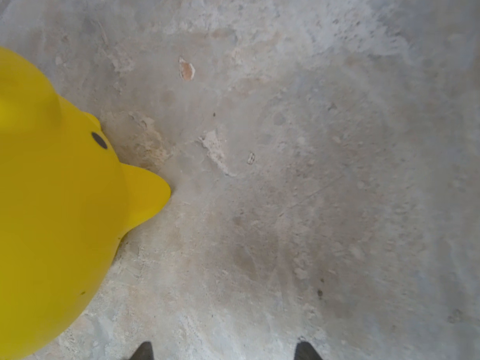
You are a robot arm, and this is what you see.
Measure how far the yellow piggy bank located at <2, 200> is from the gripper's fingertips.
That's about 8.3cm.

